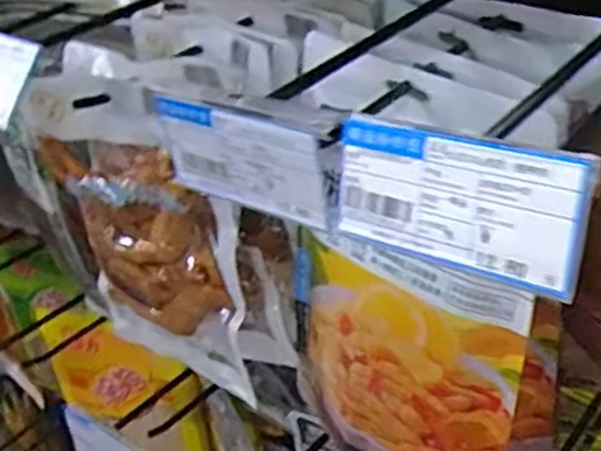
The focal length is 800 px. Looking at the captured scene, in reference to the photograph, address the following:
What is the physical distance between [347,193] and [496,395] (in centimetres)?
18.2

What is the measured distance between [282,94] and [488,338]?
16.0cm

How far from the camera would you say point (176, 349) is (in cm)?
53.4

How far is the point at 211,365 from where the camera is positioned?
0.52 m

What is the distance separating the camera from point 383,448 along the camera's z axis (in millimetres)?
458

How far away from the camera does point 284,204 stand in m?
0.29

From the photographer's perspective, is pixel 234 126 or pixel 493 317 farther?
pixel 493 317

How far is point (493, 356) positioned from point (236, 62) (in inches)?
8.44

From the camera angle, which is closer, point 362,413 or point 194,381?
point 362,413

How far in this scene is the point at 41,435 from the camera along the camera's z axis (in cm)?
107.5

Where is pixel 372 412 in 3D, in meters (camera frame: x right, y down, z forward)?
(0.041, 0.105, 0.453)

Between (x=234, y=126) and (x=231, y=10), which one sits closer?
(x=234, y=126)

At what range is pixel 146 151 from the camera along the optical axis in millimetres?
463

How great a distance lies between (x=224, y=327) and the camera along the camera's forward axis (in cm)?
47.7

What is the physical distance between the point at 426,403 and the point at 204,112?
0.680ft

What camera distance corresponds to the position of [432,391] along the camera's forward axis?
0.41m

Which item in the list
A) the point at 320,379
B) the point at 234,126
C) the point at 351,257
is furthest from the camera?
the point at 320,379

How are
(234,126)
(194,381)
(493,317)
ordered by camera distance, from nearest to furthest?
(234,126) → (493,317) → (194,381)

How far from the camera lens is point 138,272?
1.683 feet

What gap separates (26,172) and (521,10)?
1.169 ft

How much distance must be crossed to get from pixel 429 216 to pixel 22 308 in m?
0.83

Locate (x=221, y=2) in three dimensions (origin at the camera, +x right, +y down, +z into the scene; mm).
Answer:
(-52, -149, 537)

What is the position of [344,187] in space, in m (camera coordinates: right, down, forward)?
(0.014, -0.012, 0.260)
